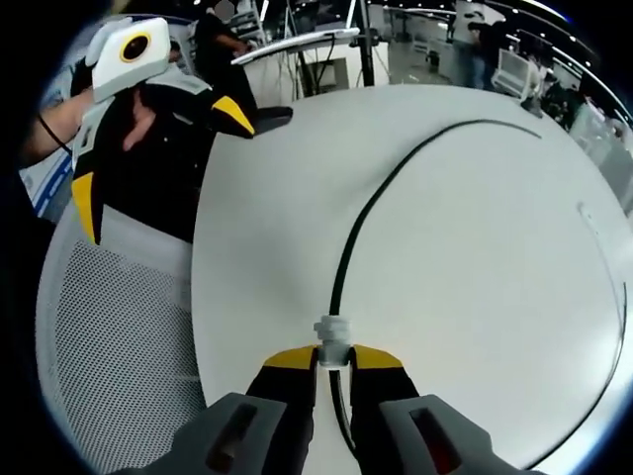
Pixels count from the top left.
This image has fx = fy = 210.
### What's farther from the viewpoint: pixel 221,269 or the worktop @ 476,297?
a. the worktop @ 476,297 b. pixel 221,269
b

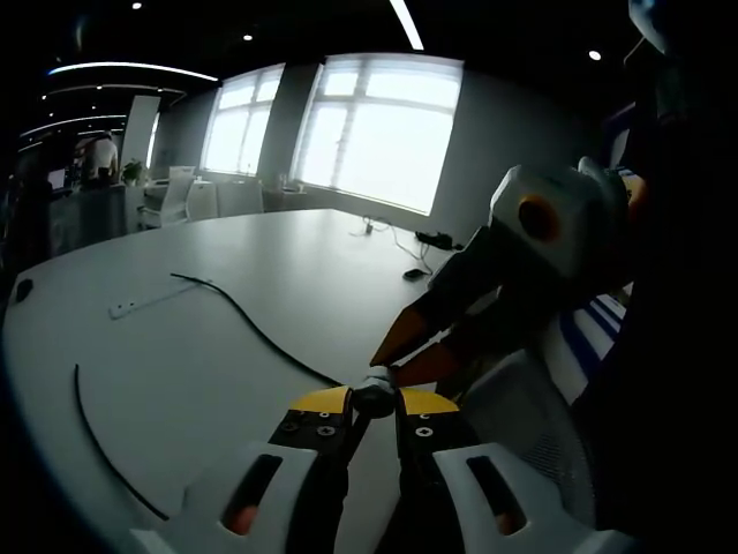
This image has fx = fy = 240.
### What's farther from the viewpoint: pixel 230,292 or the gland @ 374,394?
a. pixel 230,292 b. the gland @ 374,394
a

